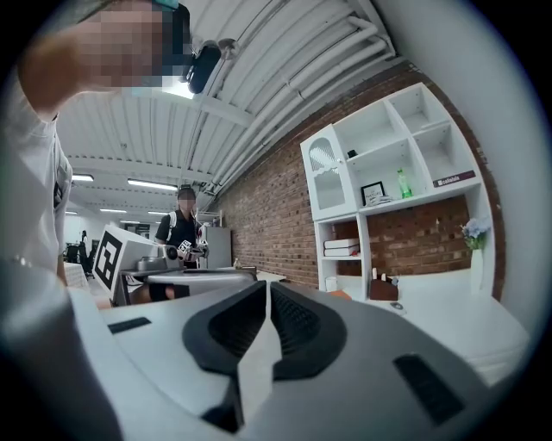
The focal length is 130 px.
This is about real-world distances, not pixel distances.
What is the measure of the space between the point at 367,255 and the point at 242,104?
214.3 cm

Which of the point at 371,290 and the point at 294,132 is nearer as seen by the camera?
the point at 371,290

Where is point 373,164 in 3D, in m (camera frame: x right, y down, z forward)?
(0.715, -0.364, 0.695)

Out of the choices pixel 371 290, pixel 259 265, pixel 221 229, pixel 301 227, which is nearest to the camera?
pixel 371 290

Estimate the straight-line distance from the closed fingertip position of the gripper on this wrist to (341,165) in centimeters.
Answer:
84.9

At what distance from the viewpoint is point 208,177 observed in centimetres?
300.8

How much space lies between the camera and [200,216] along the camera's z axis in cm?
277.1

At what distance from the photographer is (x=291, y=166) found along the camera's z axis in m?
1.494

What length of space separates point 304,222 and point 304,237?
0.492 feet

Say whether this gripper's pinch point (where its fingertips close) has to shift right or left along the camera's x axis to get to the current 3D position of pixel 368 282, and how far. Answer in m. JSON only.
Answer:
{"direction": "right", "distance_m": 0.620}

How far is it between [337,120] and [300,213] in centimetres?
103.9

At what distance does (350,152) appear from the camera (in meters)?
0.679

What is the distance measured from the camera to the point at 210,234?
2.340 m

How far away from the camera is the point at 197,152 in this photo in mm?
2253

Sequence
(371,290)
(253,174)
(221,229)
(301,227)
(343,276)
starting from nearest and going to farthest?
(371,290)
(343,276)
(301,227)
(253,174)
(221,229)

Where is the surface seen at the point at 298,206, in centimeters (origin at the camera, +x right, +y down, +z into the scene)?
(33.7, -13.6, 137.1)

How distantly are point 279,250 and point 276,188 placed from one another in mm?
796

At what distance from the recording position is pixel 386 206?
531 millimetres

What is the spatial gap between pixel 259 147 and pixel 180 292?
80.40 inches

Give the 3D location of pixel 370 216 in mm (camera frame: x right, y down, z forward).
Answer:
(759, -17, 813)

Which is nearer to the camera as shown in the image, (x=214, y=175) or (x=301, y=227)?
(x=301, y=227)

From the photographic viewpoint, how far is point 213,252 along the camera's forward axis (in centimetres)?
230.7

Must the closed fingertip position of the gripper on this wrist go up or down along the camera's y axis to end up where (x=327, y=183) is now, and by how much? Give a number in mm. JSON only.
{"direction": "up", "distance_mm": 290}

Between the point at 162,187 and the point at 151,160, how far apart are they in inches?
25.65

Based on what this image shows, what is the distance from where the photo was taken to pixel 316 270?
3.742 feet

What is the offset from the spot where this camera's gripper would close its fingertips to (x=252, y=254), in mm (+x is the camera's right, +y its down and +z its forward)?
(-235, 516, 1920)
